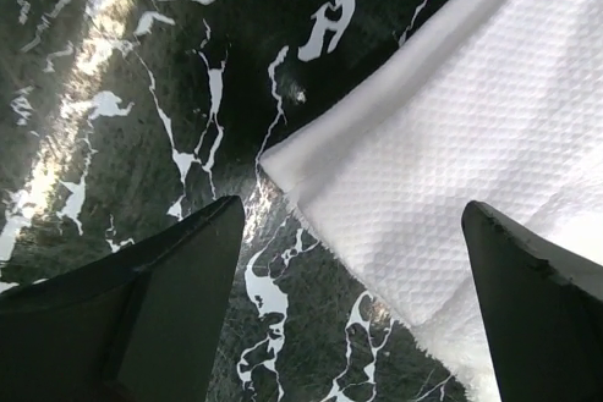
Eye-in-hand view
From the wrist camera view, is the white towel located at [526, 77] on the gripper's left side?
Nope
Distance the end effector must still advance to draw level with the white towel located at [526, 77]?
6 cm
